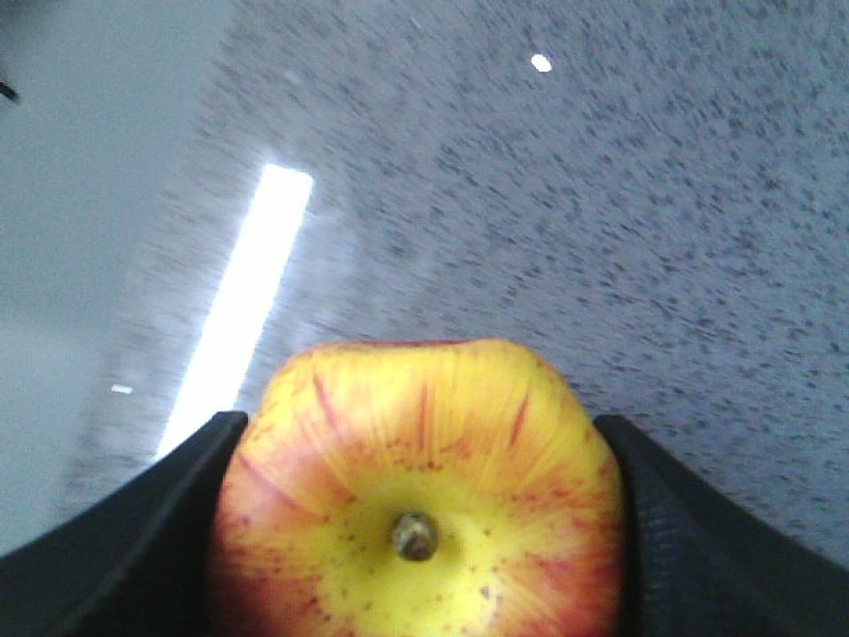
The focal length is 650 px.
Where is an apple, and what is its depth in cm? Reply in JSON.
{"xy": [419, 490], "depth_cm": 10.0}
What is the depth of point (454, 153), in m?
0.26
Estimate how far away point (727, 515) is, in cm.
8.4
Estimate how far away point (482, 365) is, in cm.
9.9
